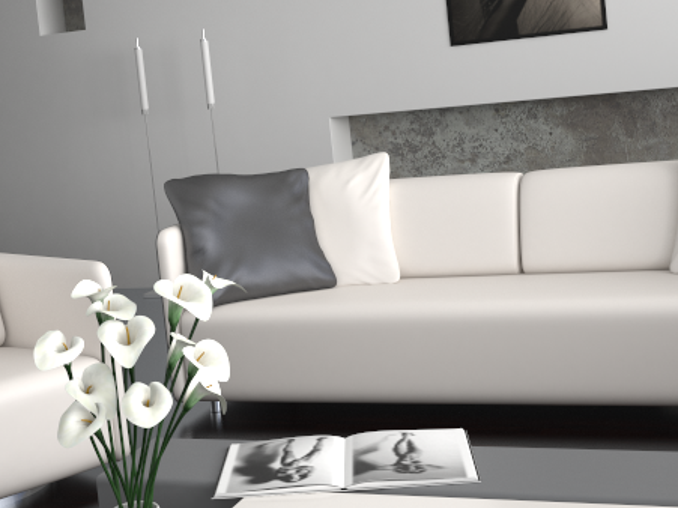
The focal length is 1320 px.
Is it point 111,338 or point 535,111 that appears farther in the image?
point 535,111

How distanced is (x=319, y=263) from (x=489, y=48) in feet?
7.26

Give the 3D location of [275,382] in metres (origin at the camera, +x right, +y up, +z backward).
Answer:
(-0.21, -0.43, -4.47)

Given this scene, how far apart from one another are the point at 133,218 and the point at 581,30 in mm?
2651

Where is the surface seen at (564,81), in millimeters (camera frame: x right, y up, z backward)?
(1059, 821, -6417)

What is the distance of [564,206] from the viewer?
4.69 m

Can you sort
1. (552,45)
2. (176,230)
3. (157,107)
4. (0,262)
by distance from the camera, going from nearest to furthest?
(0,262) < (176,230) < (552,45) < (157,107)

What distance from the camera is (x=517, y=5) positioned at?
6421 millimetres

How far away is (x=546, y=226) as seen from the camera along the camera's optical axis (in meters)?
4.70

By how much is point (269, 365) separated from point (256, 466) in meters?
1.54

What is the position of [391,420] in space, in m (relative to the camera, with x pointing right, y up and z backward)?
(0.16, -0.53, -4.40)

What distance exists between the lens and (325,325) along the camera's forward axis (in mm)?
4377

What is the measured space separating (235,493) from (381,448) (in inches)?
14.6

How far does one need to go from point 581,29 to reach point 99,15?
262 cm

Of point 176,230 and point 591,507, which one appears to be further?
point 176,230

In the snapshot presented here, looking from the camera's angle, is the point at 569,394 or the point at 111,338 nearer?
the point at 111,338

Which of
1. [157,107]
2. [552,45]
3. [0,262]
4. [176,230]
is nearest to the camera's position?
[0,262]

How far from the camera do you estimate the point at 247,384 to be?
4.50m

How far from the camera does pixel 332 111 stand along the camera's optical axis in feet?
22.5

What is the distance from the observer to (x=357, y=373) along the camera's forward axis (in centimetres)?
437

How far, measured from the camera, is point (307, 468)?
288 centimetres

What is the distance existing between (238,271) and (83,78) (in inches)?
124

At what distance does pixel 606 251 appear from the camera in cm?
462
